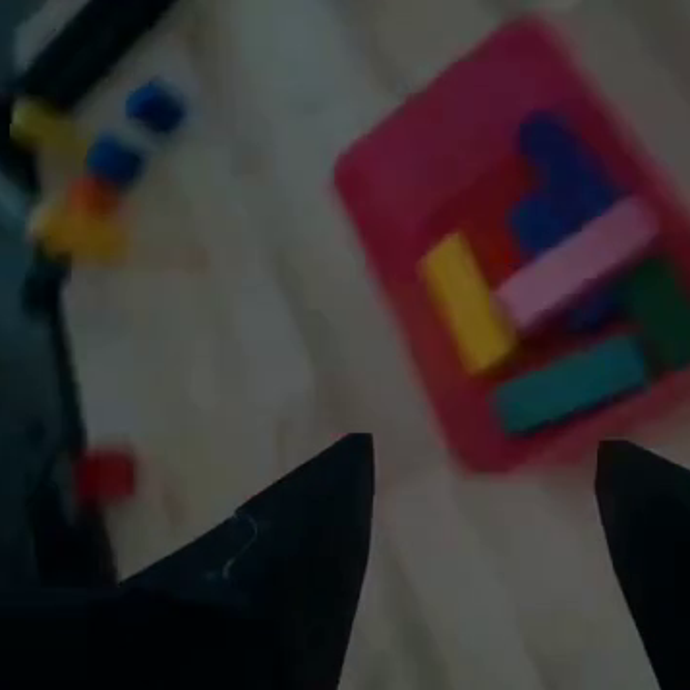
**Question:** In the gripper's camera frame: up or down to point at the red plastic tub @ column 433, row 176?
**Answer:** up

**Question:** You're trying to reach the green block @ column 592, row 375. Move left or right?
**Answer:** right

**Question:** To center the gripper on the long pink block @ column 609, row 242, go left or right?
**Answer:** right

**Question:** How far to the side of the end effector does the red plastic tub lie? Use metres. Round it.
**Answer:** left: 0.01m

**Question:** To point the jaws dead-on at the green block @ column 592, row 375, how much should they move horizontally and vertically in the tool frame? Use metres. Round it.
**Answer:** right: 0.06m, down: 0.05m

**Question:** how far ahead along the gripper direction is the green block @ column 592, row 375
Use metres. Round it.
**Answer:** 0.16m

